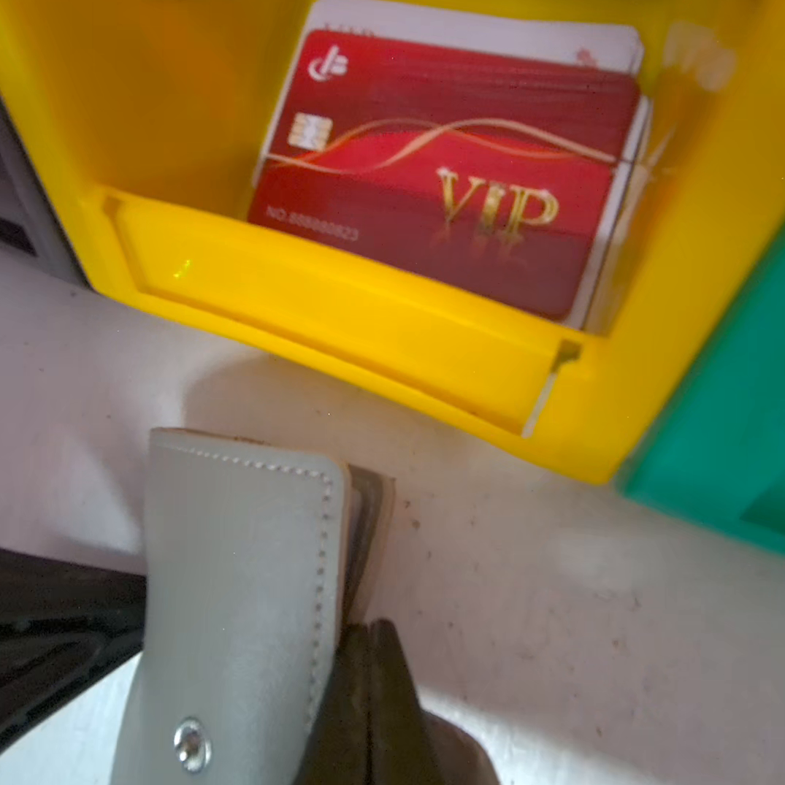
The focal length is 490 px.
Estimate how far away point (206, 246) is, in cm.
9.7
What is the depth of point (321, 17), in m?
0.14
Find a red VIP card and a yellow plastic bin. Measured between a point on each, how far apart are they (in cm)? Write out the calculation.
Red VIP card: pixel (443, 158), depth ≈ 12.0 cm
Yellow plastic bin: pixel (136, 33), depth ≈ 9.8 cm
Offset across the image ≈ 6.6 cm
Depth offset = 12.0 - 9.8 = 2.2 cm
Distance = sqrt(offset across the image^2 + depth offset^2) = sqrt(6.6^2 + 2.2^2) = 7.0 cm
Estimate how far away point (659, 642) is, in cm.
10.7
